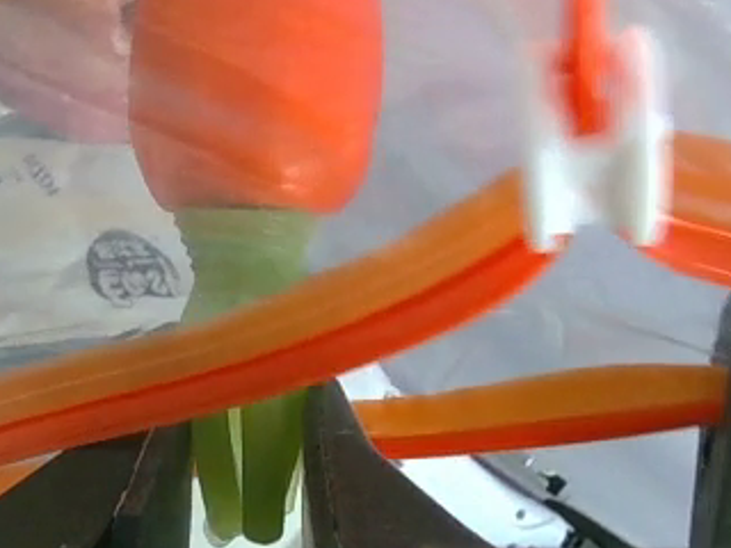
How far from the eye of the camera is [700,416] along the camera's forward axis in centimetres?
12.8

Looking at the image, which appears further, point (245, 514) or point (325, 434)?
point (245, 514)

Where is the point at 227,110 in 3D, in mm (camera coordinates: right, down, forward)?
(-19, -22, 122)

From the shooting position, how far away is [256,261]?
0.13 metres

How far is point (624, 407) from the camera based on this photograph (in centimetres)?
13.7

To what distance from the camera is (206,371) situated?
10.3 centimetres

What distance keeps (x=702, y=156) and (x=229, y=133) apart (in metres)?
0.06

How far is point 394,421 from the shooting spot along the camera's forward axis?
0.504 ft

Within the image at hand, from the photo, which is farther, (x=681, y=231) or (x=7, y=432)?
(x=7, y=432)

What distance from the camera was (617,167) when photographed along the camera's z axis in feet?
0.27

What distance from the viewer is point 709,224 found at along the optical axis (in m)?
0.09

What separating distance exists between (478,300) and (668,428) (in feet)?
0.18

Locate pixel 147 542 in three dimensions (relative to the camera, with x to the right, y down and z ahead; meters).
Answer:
(-0.022, 0.027, 0.090)

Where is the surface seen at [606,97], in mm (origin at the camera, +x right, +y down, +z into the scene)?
(21, -16, 82)

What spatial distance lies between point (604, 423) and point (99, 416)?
0.249 feet

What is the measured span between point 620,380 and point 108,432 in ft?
0.26

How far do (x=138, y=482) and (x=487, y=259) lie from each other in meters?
0.04

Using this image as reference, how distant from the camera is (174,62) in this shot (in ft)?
0.40

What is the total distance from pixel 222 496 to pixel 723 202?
3.03 inches

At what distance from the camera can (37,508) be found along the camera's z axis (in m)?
0.08
